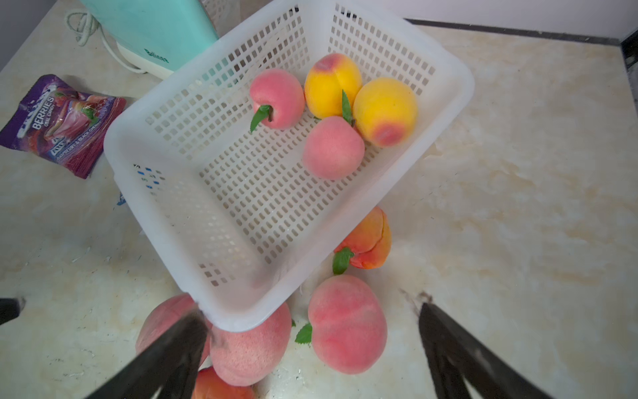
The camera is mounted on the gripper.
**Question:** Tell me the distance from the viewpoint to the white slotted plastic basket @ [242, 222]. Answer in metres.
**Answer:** 0.310 m

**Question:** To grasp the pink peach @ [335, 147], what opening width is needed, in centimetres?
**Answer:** 7.4 cm

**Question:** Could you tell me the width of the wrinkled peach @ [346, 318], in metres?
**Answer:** 0.071 m

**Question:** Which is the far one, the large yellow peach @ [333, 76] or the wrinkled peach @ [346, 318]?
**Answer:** The large yellow peach

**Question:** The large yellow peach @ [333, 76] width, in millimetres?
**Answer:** 70 mm

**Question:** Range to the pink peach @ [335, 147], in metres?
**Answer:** 0.264 m

